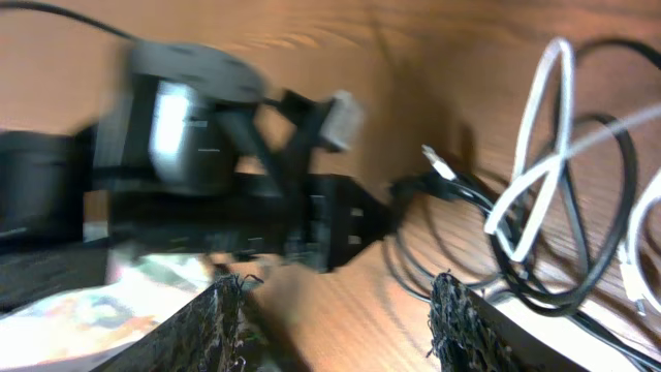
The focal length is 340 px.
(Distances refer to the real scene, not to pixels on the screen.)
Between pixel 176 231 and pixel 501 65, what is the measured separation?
0.243 metres

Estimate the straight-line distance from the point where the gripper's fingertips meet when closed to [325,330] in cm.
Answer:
31.1

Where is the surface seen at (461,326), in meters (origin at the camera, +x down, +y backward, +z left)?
(0.031, -0.073, -0.029)

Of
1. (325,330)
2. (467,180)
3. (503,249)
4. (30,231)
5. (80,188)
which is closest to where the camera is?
(30,231)

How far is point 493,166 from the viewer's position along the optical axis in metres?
0.240

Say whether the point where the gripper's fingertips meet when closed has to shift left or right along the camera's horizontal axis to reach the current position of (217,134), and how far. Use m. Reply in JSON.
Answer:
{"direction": "left", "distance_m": 0.051}

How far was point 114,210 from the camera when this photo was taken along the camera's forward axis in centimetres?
16.2

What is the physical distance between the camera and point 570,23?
0.208 meters

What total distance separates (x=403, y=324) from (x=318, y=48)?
0.332 m

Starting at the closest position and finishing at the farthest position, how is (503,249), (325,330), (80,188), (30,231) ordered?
(30,231)
(80,188)
(503,249)
(325,330)

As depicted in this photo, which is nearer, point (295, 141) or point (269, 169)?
point (269, 169)

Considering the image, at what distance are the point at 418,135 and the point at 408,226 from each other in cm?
8.0

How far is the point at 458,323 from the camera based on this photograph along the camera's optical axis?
0.245 ft

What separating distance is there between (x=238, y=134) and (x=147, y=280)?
95.1 centimetres

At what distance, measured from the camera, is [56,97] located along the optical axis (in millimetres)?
699

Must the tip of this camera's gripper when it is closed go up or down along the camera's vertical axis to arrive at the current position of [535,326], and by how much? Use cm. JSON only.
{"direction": "down", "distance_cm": 5.5}

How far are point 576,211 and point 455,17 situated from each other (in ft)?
0.575

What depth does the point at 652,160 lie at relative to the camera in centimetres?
17.4

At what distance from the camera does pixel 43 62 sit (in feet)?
2.200

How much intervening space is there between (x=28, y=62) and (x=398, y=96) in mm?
760

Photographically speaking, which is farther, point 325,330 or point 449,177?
point 325,330

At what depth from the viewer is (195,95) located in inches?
5.61

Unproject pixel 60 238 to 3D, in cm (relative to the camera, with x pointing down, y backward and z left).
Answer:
(2.4, -14.9, 12.0)

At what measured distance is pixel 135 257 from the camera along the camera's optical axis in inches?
7.10

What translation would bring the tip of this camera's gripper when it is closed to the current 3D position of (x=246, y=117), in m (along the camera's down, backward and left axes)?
(-0.066, -0.062, 0.038)

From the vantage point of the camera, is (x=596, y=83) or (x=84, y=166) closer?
(x=84, y=166)

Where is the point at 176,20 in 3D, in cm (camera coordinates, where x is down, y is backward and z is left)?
(-38.4, -77.7, 35.4)
